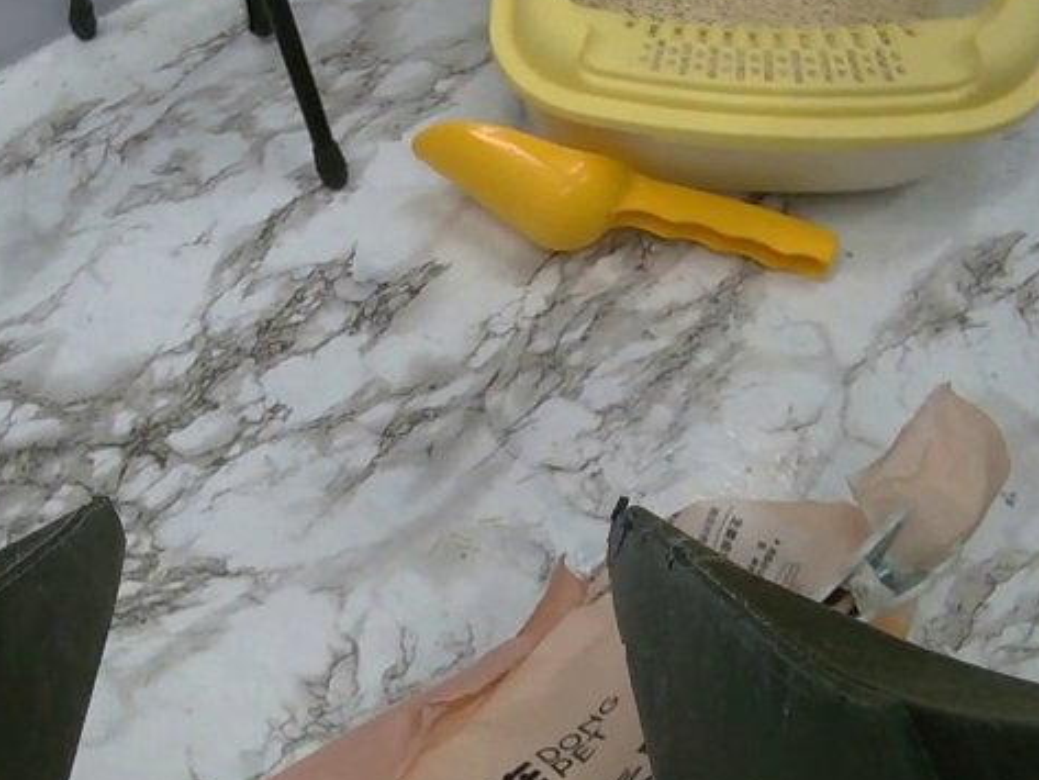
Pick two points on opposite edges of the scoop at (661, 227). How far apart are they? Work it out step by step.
Physical size ≈ 22.7 cm
Edge pixels: (418, 156), (822, 275)
Size in the image = √((822 - 418)² + (275 - 156)²) = 421 px
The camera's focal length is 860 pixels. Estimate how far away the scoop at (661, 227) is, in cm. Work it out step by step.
Distance = focal length × physical size / size in the image = 860 × 22.7 / 421 = 46.4 cm
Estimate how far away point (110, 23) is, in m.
0.61
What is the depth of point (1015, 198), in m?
0.46
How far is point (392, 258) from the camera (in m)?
0.50
